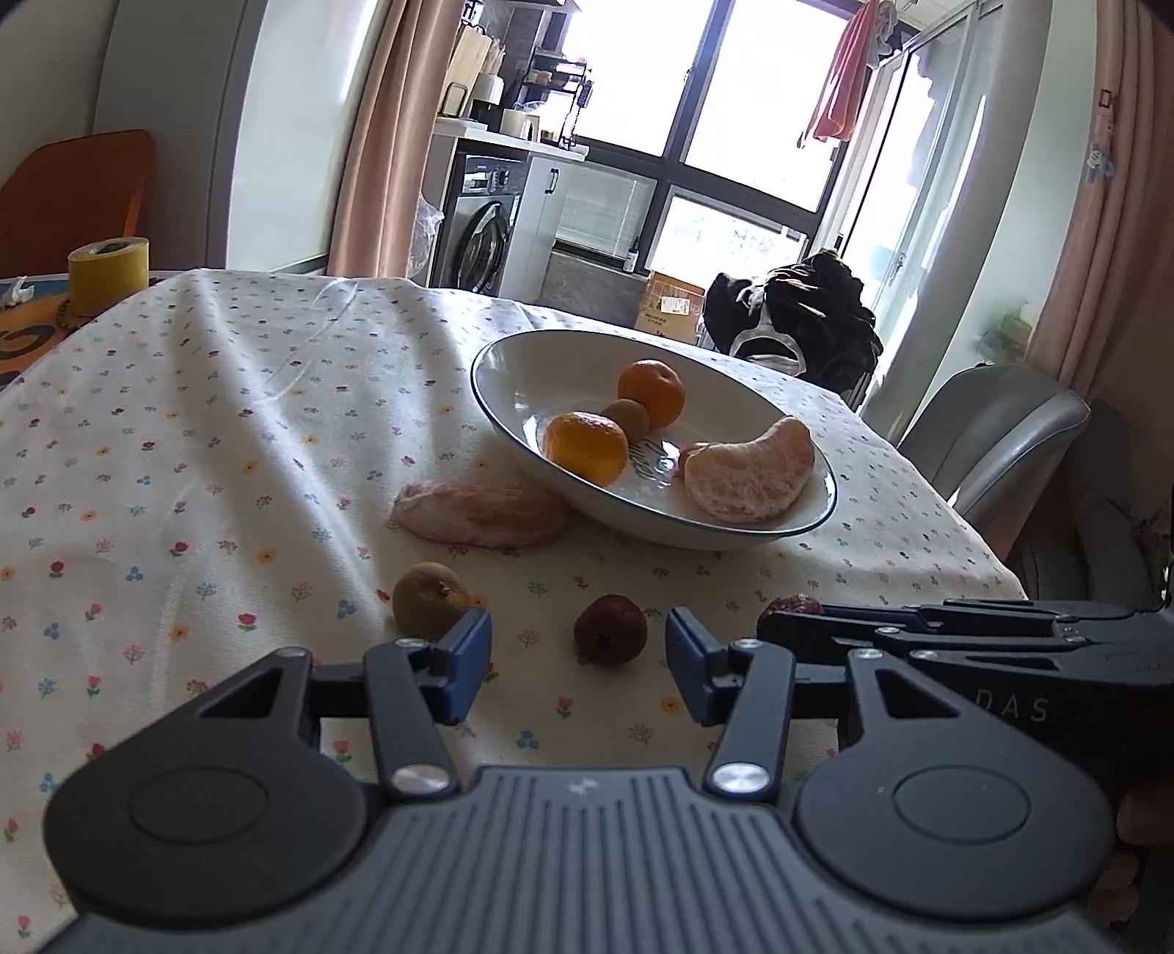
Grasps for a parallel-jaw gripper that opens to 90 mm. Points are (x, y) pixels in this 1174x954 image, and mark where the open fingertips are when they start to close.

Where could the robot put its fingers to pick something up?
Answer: [[509, 625], [696, 653]]

